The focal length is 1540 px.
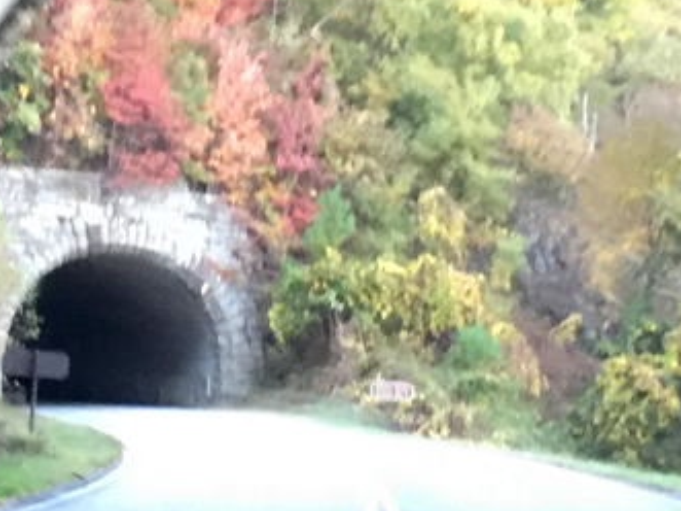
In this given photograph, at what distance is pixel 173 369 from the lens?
40.6m

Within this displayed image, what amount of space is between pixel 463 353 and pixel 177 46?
9.90 metres

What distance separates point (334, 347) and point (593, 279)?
6.50 metres

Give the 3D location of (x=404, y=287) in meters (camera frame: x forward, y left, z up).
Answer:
(37.14, -1.53, -0.76)

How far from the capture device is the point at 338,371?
36712 millimetres

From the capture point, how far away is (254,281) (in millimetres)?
36729

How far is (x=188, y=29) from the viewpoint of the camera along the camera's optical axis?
112ft

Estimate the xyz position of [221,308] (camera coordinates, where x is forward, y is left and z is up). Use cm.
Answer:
(3613, 274, -120)

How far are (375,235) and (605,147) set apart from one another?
20.3 feet

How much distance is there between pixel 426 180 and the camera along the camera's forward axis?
132 ft

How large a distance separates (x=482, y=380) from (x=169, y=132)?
30.3 ft

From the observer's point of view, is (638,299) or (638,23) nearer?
(638,299)

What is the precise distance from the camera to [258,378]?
37265 mm

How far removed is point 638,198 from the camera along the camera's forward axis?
3486 cm

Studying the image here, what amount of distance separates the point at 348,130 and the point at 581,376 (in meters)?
8.44

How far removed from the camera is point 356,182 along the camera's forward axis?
38.9 m

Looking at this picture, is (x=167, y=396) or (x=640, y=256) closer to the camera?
(x=640, y=256)

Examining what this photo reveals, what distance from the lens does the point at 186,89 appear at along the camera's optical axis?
34.2 meters

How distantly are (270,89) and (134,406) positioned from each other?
8236 millimetres

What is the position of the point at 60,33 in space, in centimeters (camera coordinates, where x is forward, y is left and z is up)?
(2826, 503, 400)
